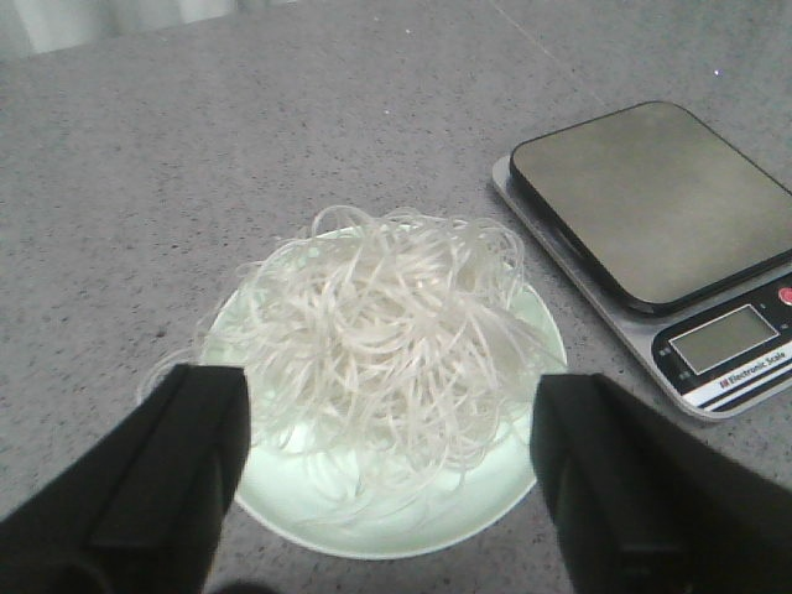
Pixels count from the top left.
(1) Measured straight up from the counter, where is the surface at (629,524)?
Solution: 204 millimetres
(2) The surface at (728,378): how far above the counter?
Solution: 21 millimetres
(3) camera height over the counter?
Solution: 284 millimetres
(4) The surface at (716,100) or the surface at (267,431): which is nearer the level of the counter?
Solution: The surface at (716,100)
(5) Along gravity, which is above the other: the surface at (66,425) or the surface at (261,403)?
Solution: The surface at (261,403)
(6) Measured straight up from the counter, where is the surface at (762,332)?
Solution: 22 millimetres
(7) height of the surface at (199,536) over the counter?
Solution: 198 millimetres
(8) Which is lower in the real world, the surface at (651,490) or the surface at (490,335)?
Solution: The surface at (490,335)
